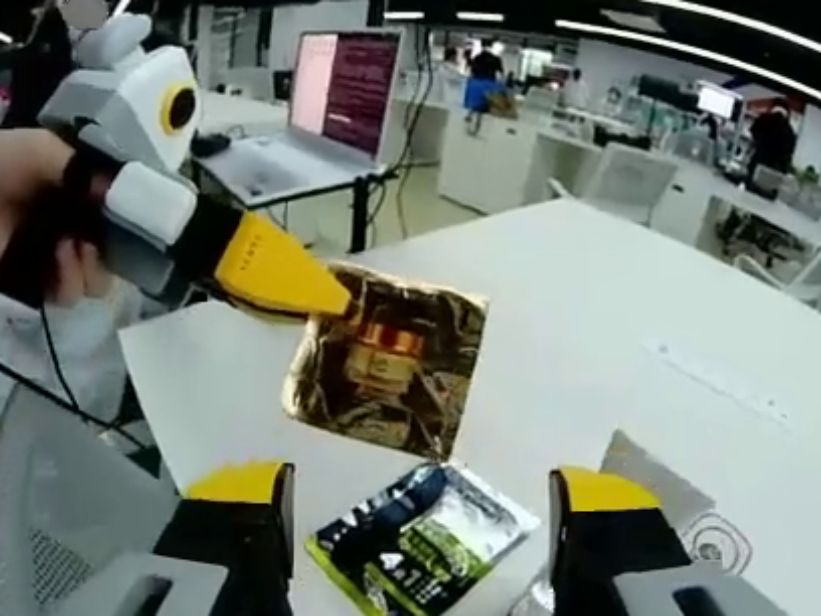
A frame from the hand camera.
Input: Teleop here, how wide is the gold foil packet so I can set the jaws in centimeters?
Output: 6.3 cm or so.
